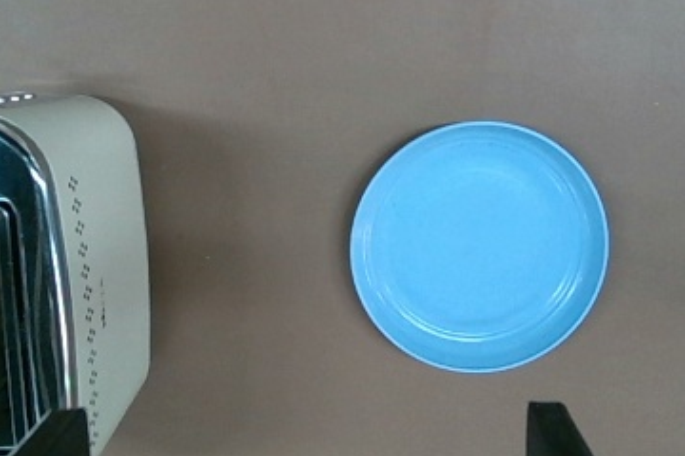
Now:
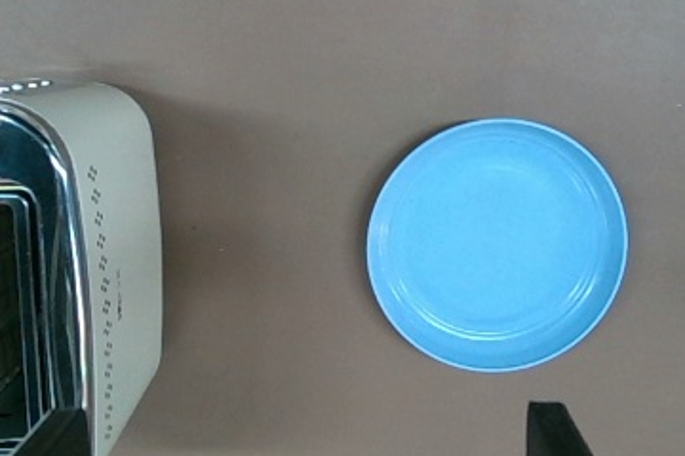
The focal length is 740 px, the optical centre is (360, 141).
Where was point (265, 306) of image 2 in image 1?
[252, 313]
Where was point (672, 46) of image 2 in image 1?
[648, 46]
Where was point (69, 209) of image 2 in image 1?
[49, 219]
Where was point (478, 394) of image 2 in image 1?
[466, 395]
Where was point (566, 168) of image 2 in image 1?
[546, 168]
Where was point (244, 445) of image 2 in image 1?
[235, 452]
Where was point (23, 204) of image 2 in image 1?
[4, 215]
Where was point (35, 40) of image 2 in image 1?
[19, 55]
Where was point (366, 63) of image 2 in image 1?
[346, 70]
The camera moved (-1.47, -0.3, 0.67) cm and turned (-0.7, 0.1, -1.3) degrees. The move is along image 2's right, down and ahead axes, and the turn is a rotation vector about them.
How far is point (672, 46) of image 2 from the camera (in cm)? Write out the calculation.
In image 1: (648, 46)
Lens distortion: small
Corrected for the turn = (648, 46) rotated by (0.7, -0.1, 1.3) degrees = (649, 43)
Shift in x = 649 - 672 = -23 px
Pixels from centre = 649 - 360 = 289 px
Depth = (focal length * move right - pixels from centre * move ahead) / shift = (740 * (-1.47) - 289 * 0.67) / (-23) = (-1087.8 - 193.63) / (-23) = -1281.43 / (-23) = 55.7 cm
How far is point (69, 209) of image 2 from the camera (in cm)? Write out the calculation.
In image 1: (49, 219)
Lens distortion: small
Corrected for the turn = (49, 219) rotated by (0.7, -0.1, 1.3) degrees = (46, 203)
Shift in x = 46 - 69 = -23 px
Pixels from centre = 46 - 360 = -314 px
Depth = (focal length * move right - pixels from centre * move ahead) / shift = (740 * (-1.47) - (-314) * 0.67) / (-23) = (-1087.8 - (-210.38)) / (-23) = -877.42 / (-23) = 38.1 cm
